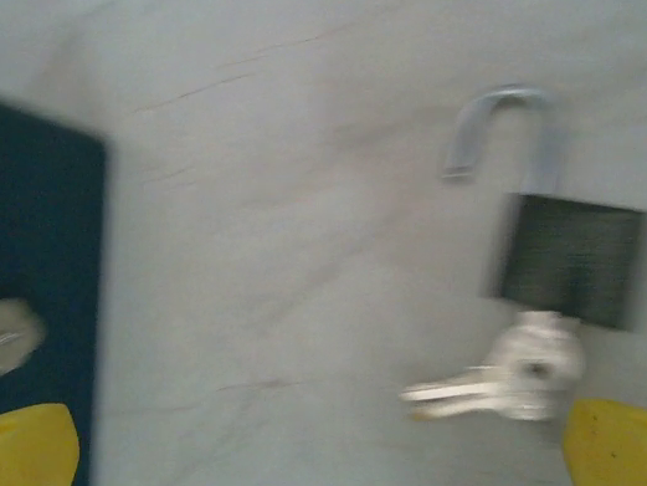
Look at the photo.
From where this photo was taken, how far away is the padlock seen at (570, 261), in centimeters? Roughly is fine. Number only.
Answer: 12
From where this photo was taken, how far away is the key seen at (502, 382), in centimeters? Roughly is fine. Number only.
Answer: 13
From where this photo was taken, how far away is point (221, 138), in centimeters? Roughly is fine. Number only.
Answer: 18
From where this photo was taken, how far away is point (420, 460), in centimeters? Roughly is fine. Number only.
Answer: 14
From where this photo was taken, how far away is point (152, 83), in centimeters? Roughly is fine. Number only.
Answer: 20
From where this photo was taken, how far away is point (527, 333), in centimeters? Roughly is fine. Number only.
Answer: 13
